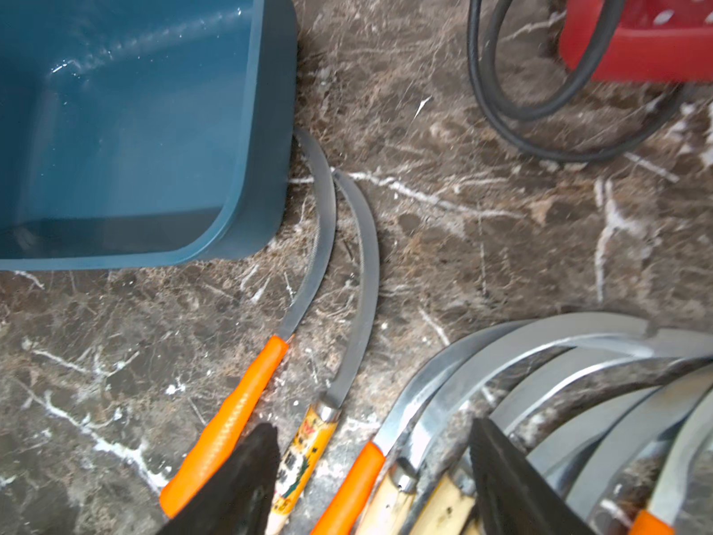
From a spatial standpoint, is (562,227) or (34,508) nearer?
(562,227)

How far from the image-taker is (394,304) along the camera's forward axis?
210mm

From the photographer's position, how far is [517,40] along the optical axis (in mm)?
203

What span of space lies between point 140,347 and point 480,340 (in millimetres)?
290

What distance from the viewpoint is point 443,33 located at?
22.3cm

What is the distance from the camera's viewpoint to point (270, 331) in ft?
0.79

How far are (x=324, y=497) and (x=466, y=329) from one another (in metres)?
0.15

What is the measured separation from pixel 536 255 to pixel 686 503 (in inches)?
5.48

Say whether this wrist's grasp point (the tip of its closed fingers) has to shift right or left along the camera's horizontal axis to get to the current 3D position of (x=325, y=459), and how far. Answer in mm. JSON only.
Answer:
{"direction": "left", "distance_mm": 28}

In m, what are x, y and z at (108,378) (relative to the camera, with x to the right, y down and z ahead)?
(-0.227, 0.095, 0.290)

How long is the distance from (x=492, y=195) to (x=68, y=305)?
0.41 meters

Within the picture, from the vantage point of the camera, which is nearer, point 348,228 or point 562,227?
point 562,227

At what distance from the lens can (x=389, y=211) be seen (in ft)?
0.72

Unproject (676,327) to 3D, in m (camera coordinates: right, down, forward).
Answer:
(0.177, 0.031, 0.154)

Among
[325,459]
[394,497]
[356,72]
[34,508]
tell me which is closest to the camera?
[394,497]

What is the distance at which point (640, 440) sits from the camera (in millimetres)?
148

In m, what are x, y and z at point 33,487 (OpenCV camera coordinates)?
(-0.304, 0.194, 0.304)

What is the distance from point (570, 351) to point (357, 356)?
13.3 centimetres

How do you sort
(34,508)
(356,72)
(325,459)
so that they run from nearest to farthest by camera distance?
(325,459) < (356,72) < (34,508)

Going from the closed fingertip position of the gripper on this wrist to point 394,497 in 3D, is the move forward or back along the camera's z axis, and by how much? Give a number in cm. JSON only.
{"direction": "forward", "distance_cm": 8.2}

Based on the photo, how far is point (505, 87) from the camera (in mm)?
202

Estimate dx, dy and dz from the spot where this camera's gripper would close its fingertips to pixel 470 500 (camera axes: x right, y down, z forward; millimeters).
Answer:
(58, 72, 70)

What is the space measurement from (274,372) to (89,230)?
24.3 centimetres

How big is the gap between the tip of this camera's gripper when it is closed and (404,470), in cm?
11.1

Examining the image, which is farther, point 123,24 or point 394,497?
point 123,24

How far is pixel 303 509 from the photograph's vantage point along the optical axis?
0.21 meters

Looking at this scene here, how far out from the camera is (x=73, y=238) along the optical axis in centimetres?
31.9
